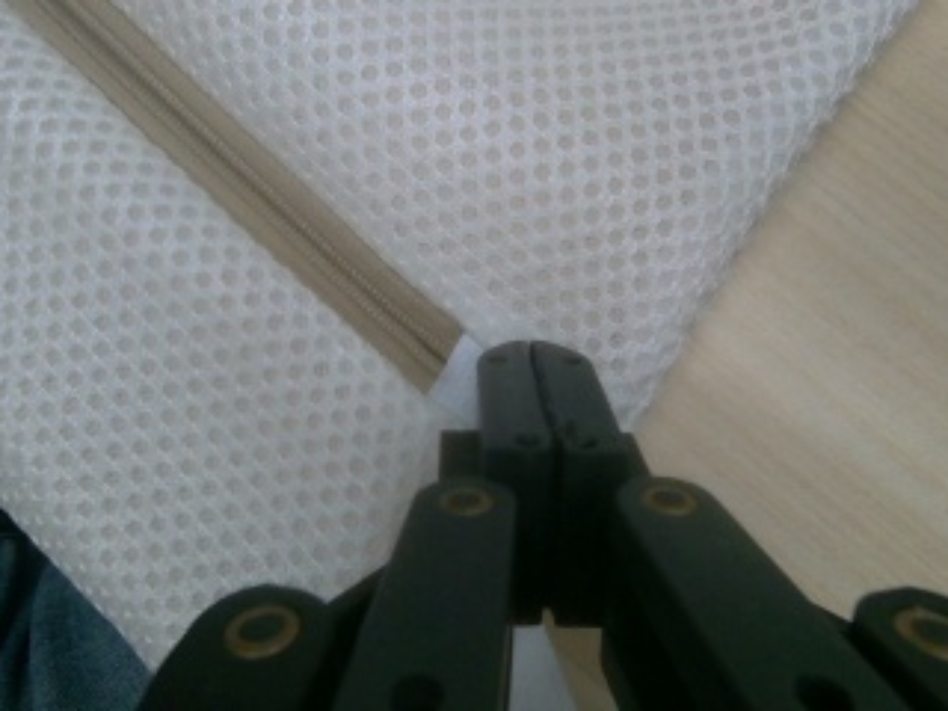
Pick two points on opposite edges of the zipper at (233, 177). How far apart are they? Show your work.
Real size ≈ 1.1 cm
Edge pixels: (215, 198), (263, 146)
Apparent size = √((263 - 215)² + (198 - 146)²) = 71 px
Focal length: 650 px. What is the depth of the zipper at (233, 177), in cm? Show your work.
Distance from the camera = focal length · real size / apparent size = 650 · 1.1 / 71 = 10.1 cm
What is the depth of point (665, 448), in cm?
10.7
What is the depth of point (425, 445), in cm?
9.5
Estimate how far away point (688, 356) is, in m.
0.11
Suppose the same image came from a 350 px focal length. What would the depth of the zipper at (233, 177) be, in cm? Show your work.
Distance from the camera = focal length · real size / apparent size = 350 · 1.1 / 71 = 5.4 cm
